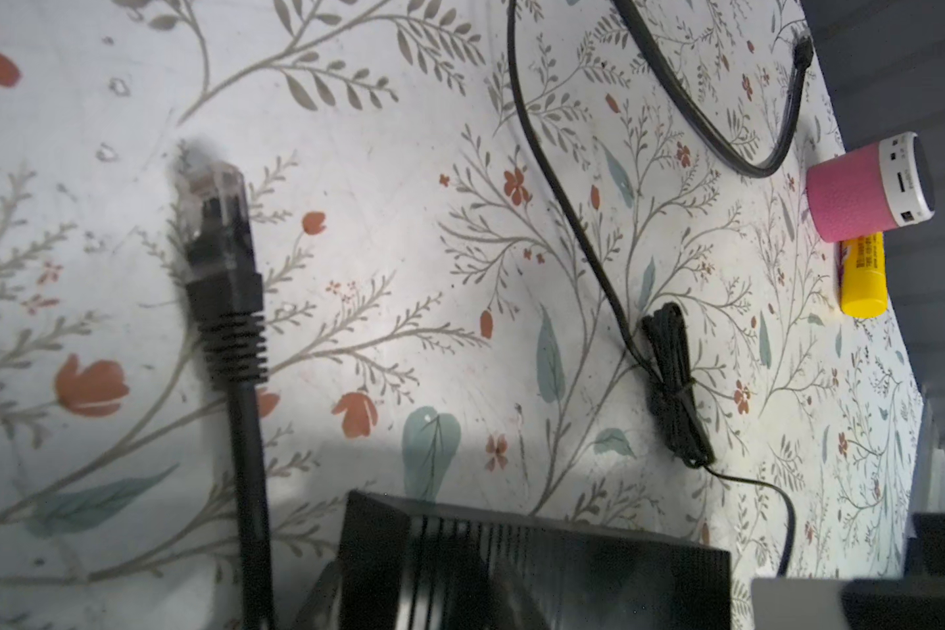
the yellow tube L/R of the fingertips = Right.
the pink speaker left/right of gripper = Right.
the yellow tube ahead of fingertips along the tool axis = 10.0 in.
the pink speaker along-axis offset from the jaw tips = 10.3 in.
